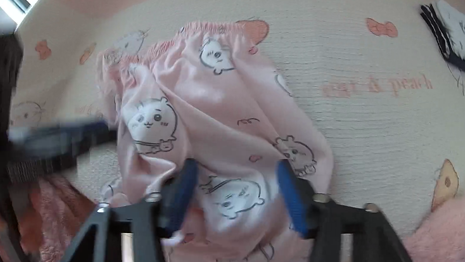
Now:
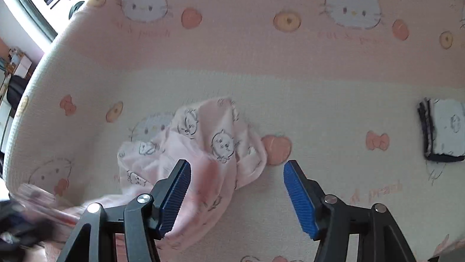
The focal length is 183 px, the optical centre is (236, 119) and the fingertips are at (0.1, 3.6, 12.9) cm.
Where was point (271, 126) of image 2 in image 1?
[244, 14]
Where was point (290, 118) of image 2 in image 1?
[265, 5]
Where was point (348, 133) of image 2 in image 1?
[341, 17]
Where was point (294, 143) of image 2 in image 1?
[272, 24]
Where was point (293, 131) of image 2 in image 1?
[269, 15]
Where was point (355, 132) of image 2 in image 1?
[351, 17]
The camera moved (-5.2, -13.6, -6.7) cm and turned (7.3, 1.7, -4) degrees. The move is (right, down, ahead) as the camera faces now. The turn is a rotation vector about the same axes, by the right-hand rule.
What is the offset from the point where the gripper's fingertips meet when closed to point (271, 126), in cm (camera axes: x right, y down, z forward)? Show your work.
In image 1: (244, 14)
Lens distortion: too large to triangulate
Depth ≈ 32.6 cm
Right of the camera ≈ 6.4 cm
Down from the camera ≈ 1.4 cm
From the fingertips = (right, down, depth) - fingertips = (6.4, 1.4, 32.6) - (0.1, 3.6, 12.9) = (6.3, -2.2, 19.7) cm
Between the fingers? no
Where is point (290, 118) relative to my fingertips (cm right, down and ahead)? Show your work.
In image 1: (265, 5)
Lens distortion: too large to triangulate
Depth ≈ 32.7 cm
Right of the camera ≈ 10.0 cm
Down from the camera ≈ -0.2 cm
From the fingertips = (right, down, depth) - fingertips = (10.0, -0.2, 32.7) - (0.1, 3.6, 12.9) = (9.9, -3.8, 19.8) cm
Between the fingers? no
